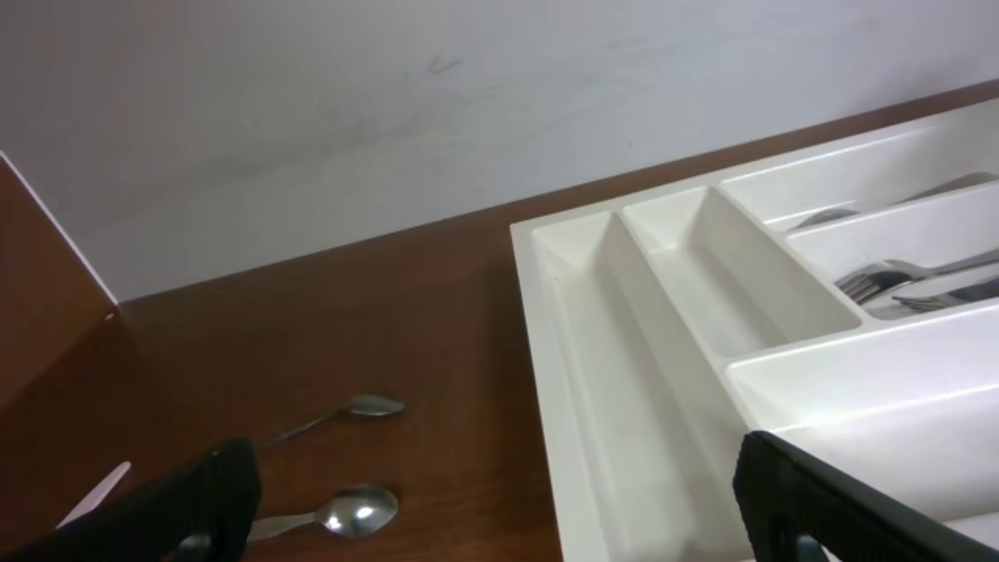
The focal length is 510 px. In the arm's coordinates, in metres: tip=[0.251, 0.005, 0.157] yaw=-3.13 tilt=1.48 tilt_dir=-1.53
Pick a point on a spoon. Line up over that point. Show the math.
Spoon: pixel (355, 514)
Spot straight below the gripper: below the image
Offset right in the image ≈ -0.124 m
Offset up in the image ≈ 0.110 m
Image right, in the arm's axes = (cos(yaw), sin(yaw)) = (cos(-3.13), sin(-3.13)) = (-1.000, -0.012)
Image up, in the arm's axes = (-sin(yaw), cos(yaw)) = (0.012, -1.000)
Move = offset right × image right + offset up × image up = -0.124 × (-1.000, -0.012) + 0.110 × (0.012, -1.000) = (0.125, -0.109) m
Target = tip + move = (0.251, 0.005) + (0.125, -0.109) = (0.376, -0.104) m
Distance to move = √(0.125² + (-0.109)²) = 0.166 m
Already lined up (within 0.02 m)? 0.166 ≥ 0.02, so no
